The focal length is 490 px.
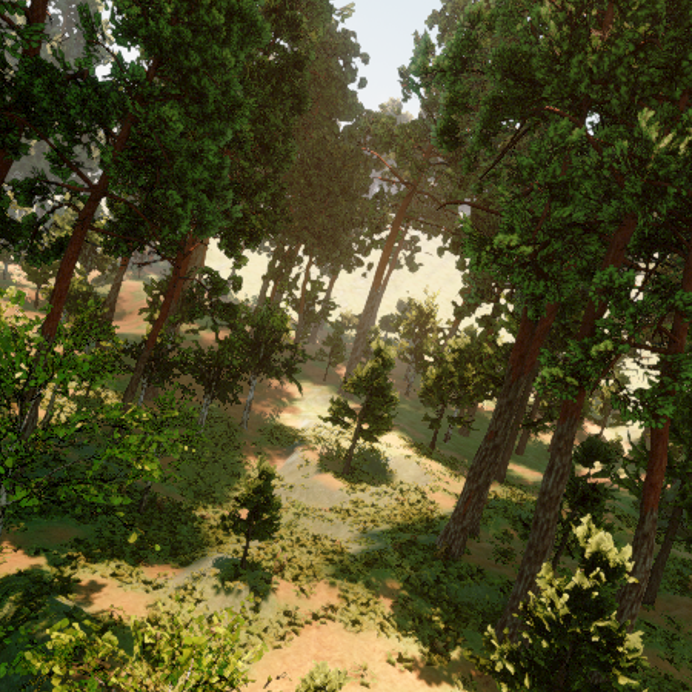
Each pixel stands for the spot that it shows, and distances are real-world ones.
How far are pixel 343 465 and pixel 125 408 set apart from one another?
46.2ft

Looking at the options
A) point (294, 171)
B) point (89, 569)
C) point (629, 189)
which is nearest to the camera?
point (629, 189)

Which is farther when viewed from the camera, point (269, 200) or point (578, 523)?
point (269, 200)

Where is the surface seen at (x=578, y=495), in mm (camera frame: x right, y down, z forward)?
(8339, 5376, 17562)

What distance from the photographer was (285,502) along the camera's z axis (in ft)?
89.3

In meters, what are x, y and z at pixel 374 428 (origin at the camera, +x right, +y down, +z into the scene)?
(1.77, 5.11, 30.50)

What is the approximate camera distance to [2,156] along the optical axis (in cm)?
1938

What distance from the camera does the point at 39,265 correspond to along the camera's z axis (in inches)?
737

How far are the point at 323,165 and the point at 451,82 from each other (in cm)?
3418

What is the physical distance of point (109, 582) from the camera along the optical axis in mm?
15173

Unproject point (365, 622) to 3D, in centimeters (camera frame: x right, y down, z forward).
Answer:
(60, 857, 1530)

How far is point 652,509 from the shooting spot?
13703 millimetres

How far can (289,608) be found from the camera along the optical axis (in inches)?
603

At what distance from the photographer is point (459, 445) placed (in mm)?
42552

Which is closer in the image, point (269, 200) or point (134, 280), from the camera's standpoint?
point (269, 200)

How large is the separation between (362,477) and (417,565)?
13.5 metres

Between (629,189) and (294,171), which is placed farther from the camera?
(294,171)

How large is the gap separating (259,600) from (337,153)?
43889 millimetres

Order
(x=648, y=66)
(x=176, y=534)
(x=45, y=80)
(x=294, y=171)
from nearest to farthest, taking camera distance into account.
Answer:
1. (x=648, y=66)
2. (x=45, y=80)
3. (x=176, y=534)
4. (x=294, y=171)

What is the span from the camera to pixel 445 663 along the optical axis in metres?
14.4

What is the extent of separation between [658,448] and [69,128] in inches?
893

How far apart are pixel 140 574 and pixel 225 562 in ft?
8.77

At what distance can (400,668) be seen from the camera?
13795 millimetres
